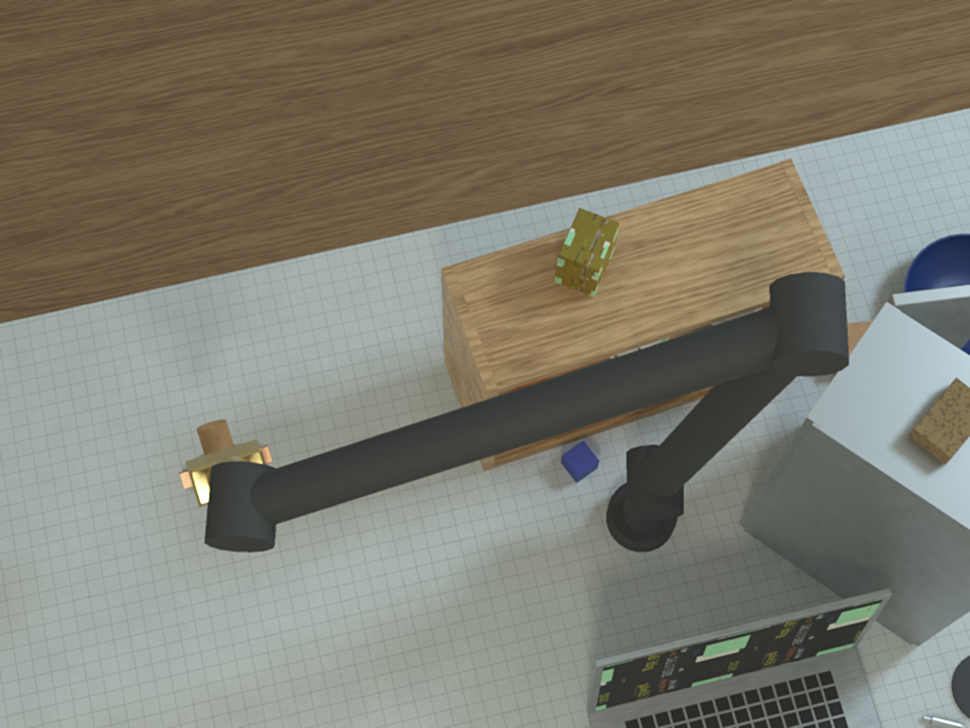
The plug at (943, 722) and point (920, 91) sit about 1.72 m from each other.
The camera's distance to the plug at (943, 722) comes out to 1.98 m.
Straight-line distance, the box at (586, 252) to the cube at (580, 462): 0.38 m.
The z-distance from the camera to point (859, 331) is 2.13 m.
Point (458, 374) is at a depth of 2.02 m.
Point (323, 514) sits 2.07 m from the camera.
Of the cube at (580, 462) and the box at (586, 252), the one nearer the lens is the box.
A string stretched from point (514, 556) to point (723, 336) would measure 0.71 m.
